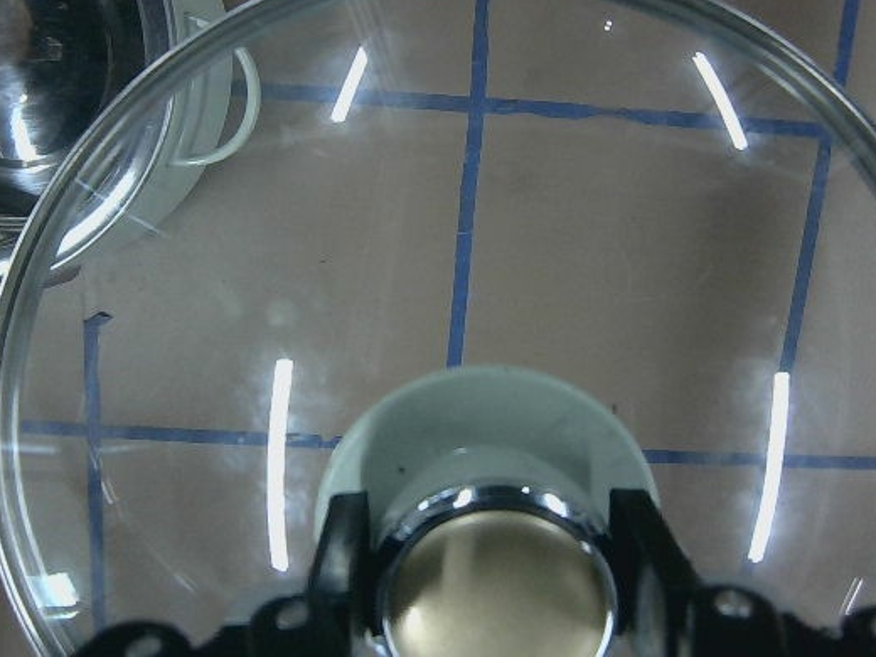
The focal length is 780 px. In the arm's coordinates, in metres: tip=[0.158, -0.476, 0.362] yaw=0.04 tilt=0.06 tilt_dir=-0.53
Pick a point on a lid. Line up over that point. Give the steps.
Lid: at (551, 164)
Where the gripper would land: (487, 534)
Gap right in the image ≈ 0.089 m
Gap up in the image ≈ 0.062 m
Image right, in the arm's axes = (cos(yaw), sin(yaw)) = (cos(0.04), sin(0.04)) = (0.999, 0.040)
Image up, in the arm's axes = (-sin(yaw), cos(yaw)) = (-0.040, 0.999)
Move = gap right * image right + gap up * image up = 0.089 * (0.999, 0.040) + 0.062 * (-0.040, 0.999) = (0.086, 0.065) m
New position = tip + move = (0.158, -0.476) + (0.086, 0.065) = (0.244, -0.411) m
Length of the move = sqrt(0.086^2 + 0.065^2) = 0.108 m
Lined up already (within 0.02 m)? 0.108 >= 0.02, so no
